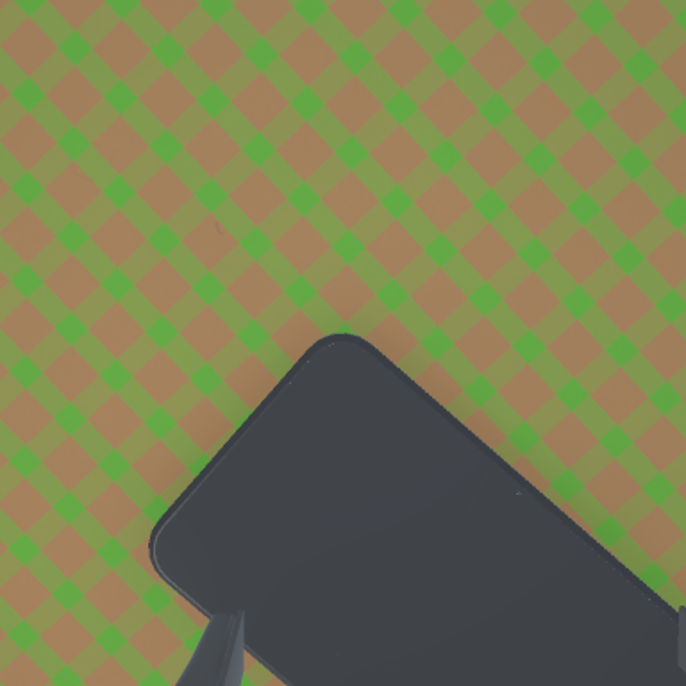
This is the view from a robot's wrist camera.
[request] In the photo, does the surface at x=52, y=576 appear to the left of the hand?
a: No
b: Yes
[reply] b
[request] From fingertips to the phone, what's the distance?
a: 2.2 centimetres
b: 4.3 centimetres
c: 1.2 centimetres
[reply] b
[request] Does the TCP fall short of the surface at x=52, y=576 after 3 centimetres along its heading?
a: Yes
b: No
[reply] a
